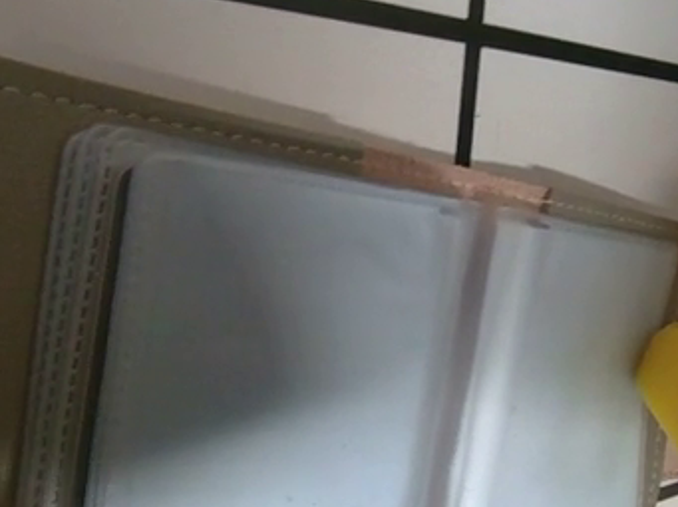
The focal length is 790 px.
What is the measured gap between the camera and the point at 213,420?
106mm

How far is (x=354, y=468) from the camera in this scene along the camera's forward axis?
0.121 m

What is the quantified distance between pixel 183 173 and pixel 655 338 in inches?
4.56

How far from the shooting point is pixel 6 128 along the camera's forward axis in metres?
0.095

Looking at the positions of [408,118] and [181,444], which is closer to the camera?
[181,444]

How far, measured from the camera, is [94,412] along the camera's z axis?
0.097 meters

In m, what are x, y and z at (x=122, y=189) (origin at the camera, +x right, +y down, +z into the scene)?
(-0.026, -0.008, 0.096)

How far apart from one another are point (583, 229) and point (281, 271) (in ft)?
0.224

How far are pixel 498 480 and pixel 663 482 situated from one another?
0.071 metres

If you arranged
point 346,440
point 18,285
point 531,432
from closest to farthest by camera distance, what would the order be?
1. point 18,285
2. point 346,440
3. point 531,432

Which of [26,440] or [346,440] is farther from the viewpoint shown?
[346,440]

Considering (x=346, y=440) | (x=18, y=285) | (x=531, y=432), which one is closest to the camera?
(x=18, y=285)

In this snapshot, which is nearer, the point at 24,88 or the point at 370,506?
the point at 24,88

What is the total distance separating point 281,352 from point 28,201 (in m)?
0.039

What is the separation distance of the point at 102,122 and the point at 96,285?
21 millimetres

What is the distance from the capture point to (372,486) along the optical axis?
0.124 m

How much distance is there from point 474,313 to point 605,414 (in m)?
0.051

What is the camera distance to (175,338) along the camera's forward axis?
4.02 inches

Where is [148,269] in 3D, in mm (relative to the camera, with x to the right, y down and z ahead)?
(-24, 2, 99)

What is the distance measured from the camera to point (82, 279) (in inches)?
3.76

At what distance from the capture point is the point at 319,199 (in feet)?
0.364

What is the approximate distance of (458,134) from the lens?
13.8 centimetres

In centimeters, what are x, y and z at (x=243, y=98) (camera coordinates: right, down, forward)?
(-1.4, -2.2, 11.4)
